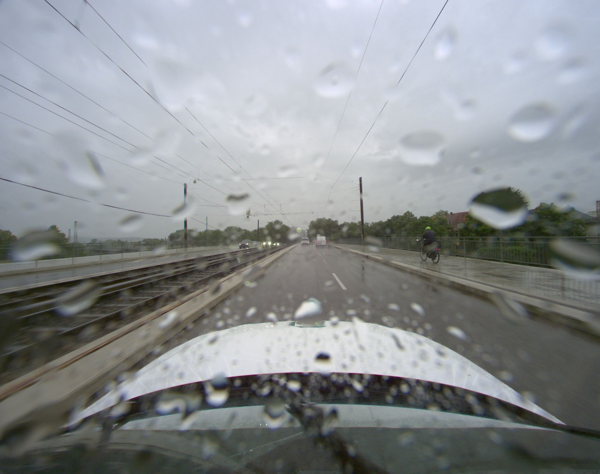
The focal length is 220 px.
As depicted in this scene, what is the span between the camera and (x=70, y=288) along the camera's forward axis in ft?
23.8

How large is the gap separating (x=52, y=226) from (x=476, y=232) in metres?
131

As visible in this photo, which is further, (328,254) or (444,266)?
(328,254)

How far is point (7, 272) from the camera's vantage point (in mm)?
11972

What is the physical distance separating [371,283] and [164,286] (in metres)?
6.65

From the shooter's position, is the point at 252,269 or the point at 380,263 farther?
the point at 380,263

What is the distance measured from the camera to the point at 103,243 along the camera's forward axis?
22.7 meters

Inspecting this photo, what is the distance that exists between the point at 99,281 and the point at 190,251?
78.1ft

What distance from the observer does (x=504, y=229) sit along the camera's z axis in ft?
175

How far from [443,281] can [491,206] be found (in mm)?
64027

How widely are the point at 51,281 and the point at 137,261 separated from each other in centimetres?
1190

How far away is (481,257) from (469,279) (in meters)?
6.51

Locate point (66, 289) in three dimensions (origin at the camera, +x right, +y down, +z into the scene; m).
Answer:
(-7.51, 1.68, 7.08)

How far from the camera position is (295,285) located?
7302mm

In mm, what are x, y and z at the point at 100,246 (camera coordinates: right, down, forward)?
(-20210, 1091, 22294)

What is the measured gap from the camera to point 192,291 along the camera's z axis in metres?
6.41

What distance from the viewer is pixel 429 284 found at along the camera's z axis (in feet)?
23.0

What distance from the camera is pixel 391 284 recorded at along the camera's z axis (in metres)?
7.15

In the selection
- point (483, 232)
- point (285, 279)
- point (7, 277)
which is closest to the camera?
point (285, 279)

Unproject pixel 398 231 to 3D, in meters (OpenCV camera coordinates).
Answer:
(31.50, -1.42, 75.14)

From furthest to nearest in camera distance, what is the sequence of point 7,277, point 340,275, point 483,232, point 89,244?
point 483,232, point 89,244, point 7,277, point 340,275

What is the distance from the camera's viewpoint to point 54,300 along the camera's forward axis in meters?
5.20

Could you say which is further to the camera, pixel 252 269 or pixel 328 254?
pixel 328 254
